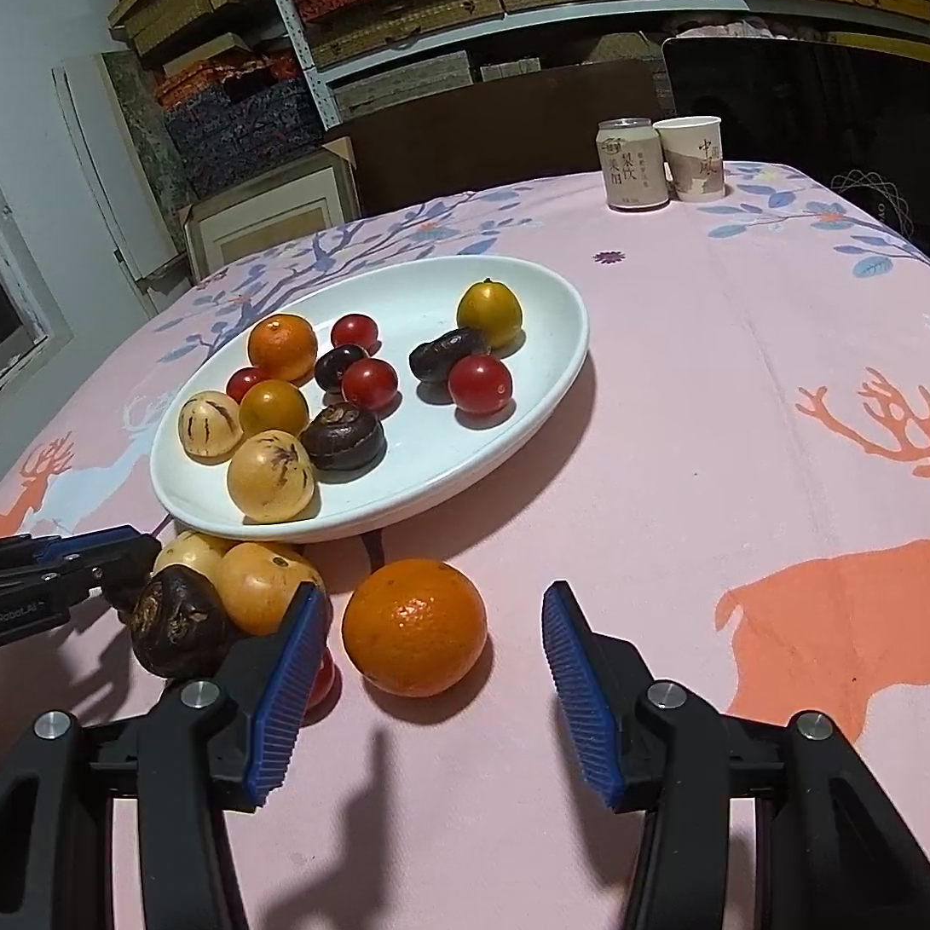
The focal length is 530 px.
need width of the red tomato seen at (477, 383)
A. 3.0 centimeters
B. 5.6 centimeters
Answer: A
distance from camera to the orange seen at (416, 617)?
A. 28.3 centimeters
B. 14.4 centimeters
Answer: B
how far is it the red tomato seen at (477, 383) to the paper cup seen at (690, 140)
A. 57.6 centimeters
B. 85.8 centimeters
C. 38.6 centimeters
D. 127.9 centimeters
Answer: C
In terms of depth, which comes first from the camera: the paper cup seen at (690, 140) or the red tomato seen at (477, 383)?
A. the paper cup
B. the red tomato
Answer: B
